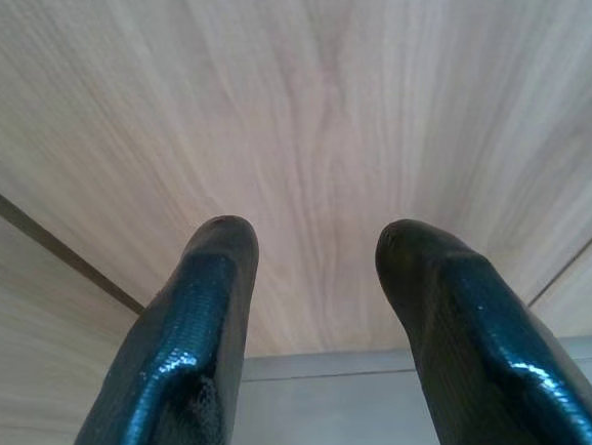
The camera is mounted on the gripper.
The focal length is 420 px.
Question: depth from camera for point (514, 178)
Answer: It's 29.9 cm away.

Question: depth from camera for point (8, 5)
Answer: It's 18.2 cm away.

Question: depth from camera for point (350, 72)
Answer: It's 21.7 cm away.

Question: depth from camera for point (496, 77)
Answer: It's 22.3 cm away.

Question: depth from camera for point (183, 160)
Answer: It's 27.5 cm away.

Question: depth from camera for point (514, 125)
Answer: It's 25.5 cm away.

